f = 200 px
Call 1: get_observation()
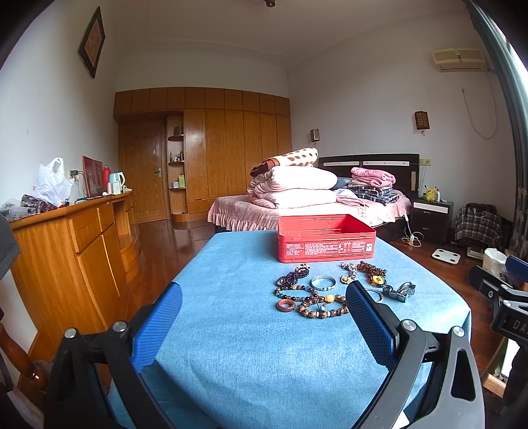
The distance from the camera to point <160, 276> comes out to 1.49 m.
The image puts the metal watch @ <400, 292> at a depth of 0.27 m.
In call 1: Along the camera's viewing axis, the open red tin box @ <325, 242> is 0.46 m out.
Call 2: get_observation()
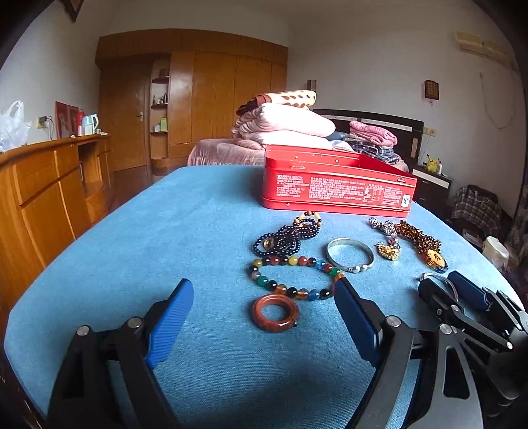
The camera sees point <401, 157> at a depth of 2.07 m.
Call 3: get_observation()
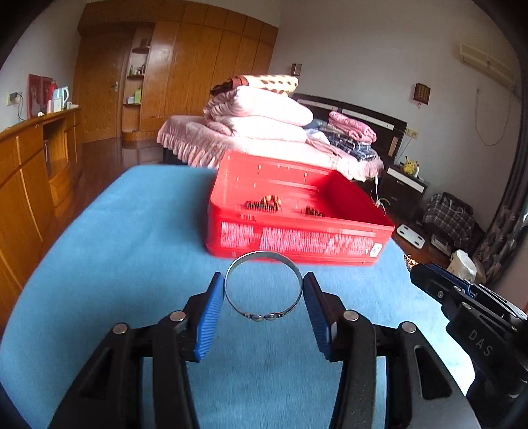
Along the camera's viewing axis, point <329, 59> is 2.35 m out.
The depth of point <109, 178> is 1.49 m.
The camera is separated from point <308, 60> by 2.63 m.
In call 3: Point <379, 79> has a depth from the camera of 1.92 m.
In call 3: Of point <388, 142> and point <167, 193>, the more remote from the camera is point <388, 142>.
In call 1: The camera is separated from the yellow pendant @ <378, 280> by 0.34 m.
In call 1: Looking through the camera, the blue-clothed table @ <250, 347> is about 0.22 m away.
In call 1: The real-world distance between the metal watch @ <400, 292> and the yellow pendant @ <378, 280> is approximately 0.07 m.
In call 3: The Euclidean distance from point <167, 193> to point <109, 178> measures 1.75 m.
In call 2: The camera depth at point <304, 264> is 0.17 m.
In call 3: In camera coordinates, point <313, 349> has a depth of 0.15 m.
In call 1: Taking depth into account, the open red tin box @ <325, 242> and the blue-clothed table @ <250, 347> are 0.30 m apart.
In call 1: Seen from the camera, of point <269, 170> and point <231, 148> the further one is point <231, 148>.
